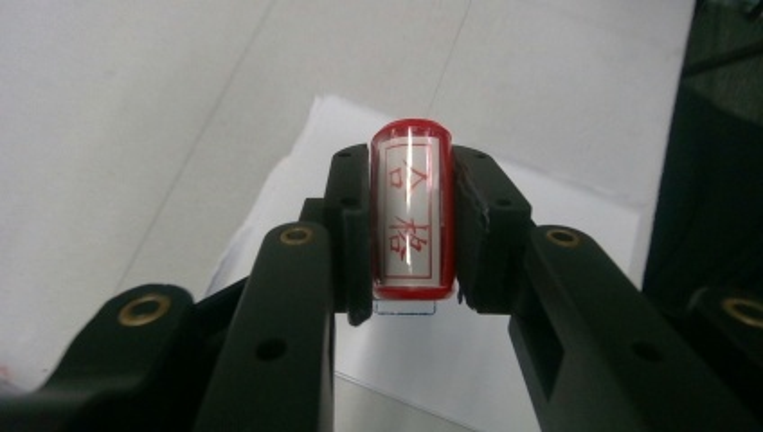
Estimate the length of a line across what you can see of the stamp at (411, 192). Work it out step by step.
Actual size ≈ 4.8 cm
Endpoints: (409, 119), (414, 299)
Size in pixels = √((414 - 409)² + (299 - 119)²) = 180 px
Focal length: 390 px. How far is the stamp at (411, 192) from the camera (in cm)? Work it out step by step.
Distance = focal length × actual size / size in pixels = 390 × 4.8 / 180 = 10.4 cm
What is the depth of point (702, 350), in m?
0.062
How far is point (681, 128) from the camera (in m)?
0.293
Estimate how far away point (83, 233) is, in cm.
16.0
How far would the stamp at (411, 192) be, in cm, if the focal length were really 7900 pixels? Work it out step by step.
Distance = focal length × actual size / size in pixels = 7900 × 4.8 / 180 = 210.7 cm
